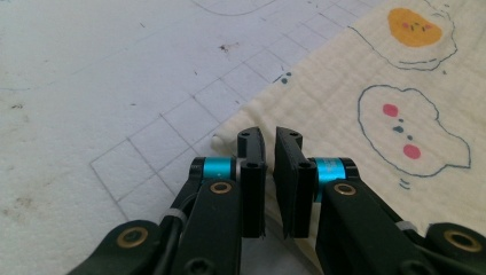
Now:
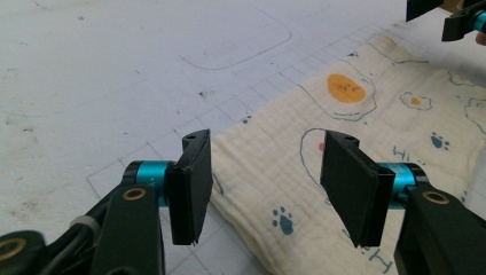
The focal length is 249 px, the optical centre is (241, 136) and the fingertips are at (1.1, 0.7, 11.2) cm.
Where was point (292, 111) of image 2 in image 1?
[344, 64]
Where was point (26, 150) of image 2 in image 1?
[17, 132]
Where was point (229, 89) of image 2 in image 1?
[258, 40]
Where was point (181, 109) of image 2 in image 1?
[199, 69]
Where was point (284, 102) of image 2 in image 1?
[333, 52]
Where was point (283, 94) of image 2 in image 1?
[330, 41]
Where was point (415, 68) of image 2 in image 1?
out of view
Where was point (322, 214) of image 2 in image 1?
[398, 202]
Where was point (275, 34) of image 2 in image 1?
out of view
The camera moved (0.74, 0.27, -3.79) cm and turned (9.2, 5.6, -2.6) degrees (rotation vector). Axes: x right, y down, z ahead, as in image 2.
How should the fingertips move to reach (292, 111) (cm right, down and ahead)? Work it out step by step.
Same point in image 1: (344, 64)
Lens distortion: small
Without the rotation = (344, 64) rotated by (-9.2, -5.6, 2.6) degrees = (316, 111)
Parallax in x = 316 − 292 = 24 px
Pixels from centre = 316 − 241 = 75 px
Depth = (focal length × move right − pixels from centre × move ahead) ÷ parallax = (249 × 0.74 − 75 × (-3.79)) ÷ 24 = (184.26 − (-284.25)) ÷ 24 = 468.51 ÷ 24 = 19.5 cm
Right of the camera = (x − centre x) × depth ÷ focal length = (292 − 241) × 19.5 ÷ 249 = 4.0 cm
Down from the camera = (y − centre y) × depth ÷ focal length = (111 − 136) × 19.5 ÷ 249 = -2.0 cm
From the fingertips = (right, down, depth) − fingertips = (4.0, -2.0, 19.5) − (1.1, 0.7, 11.2) = (2.9, -2.7, 8.3) cm
Is that point where the fingertips would close? no
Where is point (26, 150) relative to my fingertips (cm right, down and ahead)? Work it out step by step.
Same point in image 1: (17, 132)
Lens distortion: small
Without the rotation = (17, 132) rotated by (-9.2, -5.6, 2.6) degrees = (-34, 162)
Parallax in x = -34 − 26 = -60 px
Pixels from centre = -34 − 241 = -275 px
Depth = (focal length × move right − pixels from centre × move ahead) ÷ parallax = (249 × 0.74 − (-275) × (-3.79)) ÷ (-60) = (184.26 − 1042.25) ÷ (-60) = -857.99 ÷ (-60) = 14.3 cm
Right of the camera ≈ -12.5 cm
Down from the camera ≈ 0.8 cm
From the fingertips = (right, down, depth) − fingertips = (-12.5, 0.8, 14.3) − (1.1, 0.7, 11.2) = (-13.6, 0.1, 3.1) cm
Is that point where the fingertips would close? no
